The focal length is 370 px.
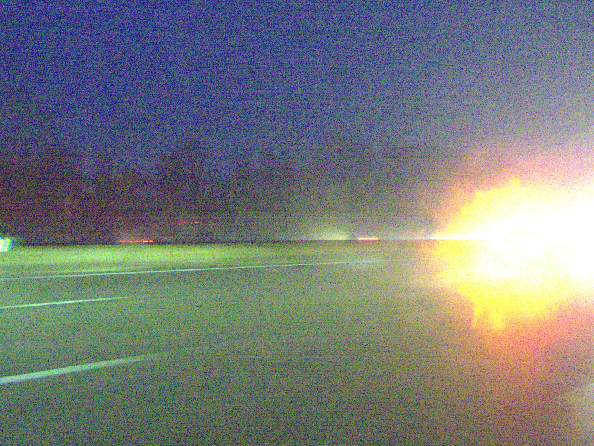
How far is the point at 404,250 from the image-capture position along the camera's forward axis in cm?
1839

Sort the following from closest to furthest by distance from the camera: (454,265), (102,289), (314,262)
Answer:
(102,289) → (454,265) → (314,262)

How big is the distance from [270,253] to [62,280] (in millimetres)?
7312

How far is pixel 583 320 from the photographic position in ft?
19.3

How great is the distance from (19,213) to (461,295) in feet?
125

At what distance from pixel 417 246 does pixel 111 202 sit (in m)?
30.1

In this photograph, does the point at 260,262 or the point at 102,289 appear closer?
the point at 102,289

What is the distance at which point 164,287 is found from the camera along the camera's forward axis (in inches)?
333

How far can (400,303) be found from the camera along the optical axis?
6964mm

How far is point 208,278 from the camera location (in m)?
9.64

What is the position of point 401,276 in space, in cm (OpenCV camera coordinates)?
(301, 149, 1052)

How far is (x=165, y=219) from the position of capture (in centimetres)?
3867

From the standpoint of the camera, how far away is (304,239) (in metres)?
15.6

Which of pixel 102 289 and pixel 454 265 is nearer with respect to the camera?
pixel 102 289

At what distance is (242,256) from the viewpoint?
45.9ft

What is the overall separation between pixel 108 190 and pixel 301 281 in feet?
107

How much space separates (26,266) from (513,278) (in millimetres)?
14074

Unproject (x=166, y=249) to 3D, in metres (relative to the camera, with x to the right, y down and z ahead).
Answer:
(-4.50, 0.87, 12.60)

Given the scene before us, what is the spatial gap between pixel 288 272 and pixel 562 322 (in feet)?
22.5

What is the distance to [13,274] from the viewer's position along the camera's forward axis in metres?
9.90

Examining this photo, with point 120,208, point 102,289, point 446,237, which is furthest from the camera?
point 120,208

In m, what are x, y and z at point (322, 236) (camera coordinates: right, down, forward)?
(1.38, 0.72, 19.37)

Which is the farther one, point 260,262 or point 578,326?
point 260,262
